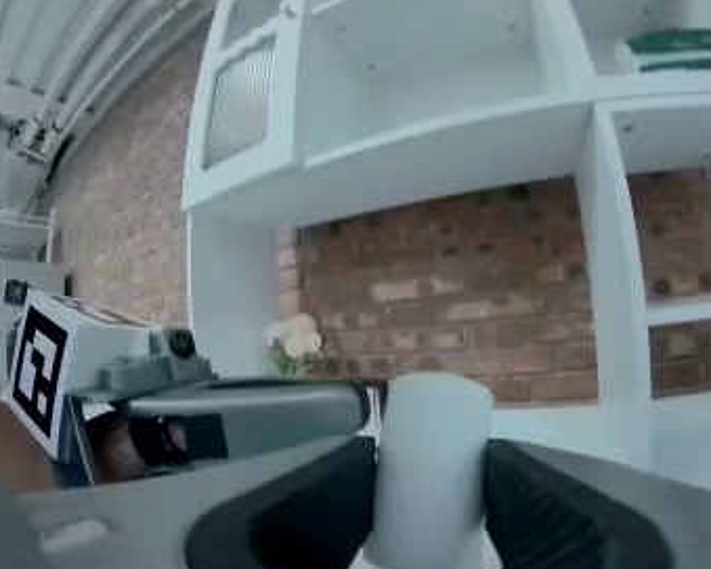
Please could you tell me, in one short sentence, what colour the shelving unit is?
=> The shelving unit is white.
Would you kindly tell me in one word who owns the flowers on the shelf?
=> Unknown
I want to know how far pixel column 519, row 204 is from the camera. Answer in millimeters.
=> Its depth is about 600 mm.
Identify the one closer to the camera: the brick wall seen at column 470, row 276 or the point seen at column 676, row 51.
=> The closer one is the point seen at column 676, row 51.
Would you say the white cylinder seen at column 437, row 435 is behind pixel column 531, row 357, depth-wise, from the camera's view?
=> No.
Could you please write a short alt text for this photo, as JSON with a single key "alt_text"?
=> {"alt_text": "Wrist-level view of a gripper holding an object in front of a shelving unit, with another gripper device at the left."}
